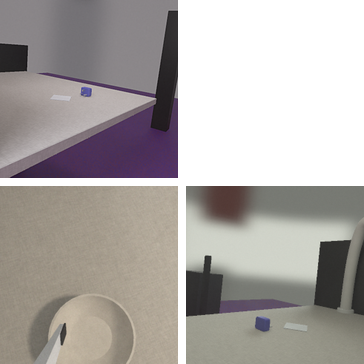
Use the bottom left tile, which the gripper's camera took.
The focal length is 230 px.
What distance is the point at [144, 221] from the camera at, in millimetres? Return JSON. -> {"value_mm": 393}
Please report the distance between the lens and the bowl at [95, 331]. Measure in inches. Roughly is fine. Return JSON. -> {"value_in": 13}
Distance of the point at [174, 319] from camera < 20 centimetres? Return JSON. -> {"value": false}
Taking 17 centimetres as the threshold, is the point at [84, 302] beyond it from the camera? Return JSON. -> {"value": true}
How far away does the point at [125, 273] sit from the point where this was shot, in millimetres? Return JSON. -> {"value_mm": 363}
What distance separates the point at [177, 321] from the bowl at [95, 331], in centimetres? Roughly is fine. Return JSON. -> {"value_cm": 13}
